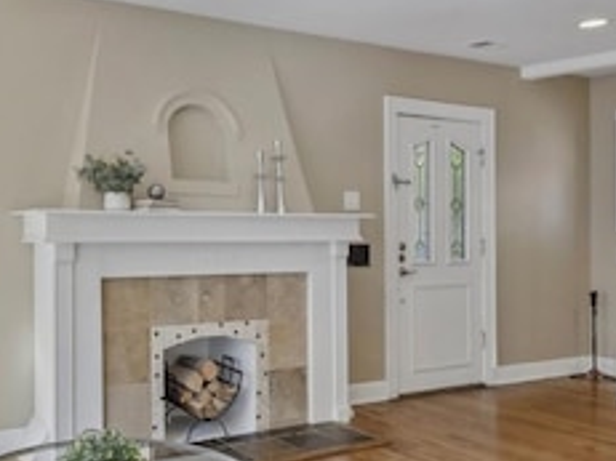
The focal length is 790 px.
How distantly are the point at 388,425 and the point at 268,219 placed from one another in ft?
4.89

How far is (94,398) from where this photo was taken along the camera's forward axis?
13.3ft

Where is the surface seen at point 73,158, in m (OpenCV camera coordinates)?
(-1.29, -0.39, 4.17)

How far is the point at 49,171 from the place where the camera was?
4.11 m

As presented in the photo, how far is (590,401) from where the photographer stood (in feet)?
19.5

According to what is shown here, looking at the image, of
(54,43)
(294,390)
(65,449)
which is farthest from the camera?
(294,390)

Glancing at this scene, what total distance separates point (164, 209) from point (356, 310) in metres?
1.79

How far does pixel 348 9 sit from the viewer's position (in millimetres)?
4747

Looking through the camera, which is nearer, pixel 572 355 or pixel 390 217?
pixel 390 217

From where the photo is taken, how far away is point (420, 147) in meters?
6.03

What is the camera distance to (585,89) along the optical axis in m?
7.11

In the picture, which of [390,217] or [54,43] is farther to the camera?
[390,217]

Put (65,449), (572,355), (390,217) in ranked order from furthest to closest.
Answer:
(572,355), (390,217), (65,449)

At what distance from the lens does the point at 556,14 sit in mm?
5014

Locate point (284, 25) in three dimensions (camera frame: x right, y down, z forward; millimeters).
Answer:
(-183, -1311, 5086)

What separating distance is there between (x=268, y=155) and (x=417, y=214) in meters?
1.51

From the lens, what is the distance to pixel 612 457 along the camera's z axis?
4.55m

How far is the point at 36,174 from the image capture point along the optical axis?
4.06 metres

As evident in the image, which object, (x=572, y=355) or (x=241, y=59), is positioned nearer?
(x=241, y=59)

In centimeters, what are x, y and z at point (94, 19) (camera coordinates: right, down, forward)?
(-120, -118, 428)

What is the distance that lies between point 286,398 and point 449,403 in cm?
140

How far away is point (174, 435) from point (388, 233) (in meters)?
2.15

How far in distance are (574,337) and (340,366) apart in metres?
2.78
